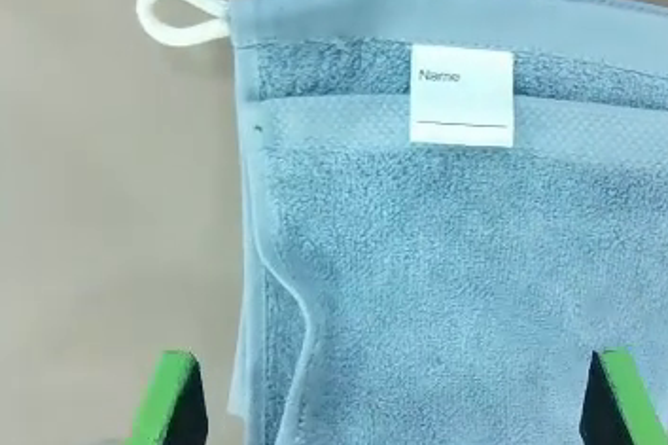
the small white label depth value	20.2 cm.
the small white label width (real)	3.0 cm.
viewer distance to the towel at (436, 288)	22.1 cm.
